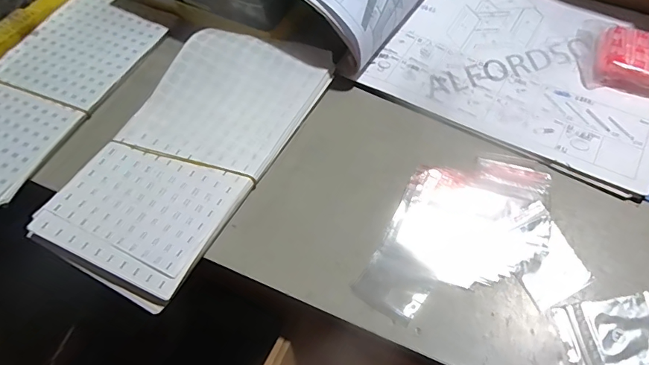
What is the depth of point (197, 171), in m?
0.35
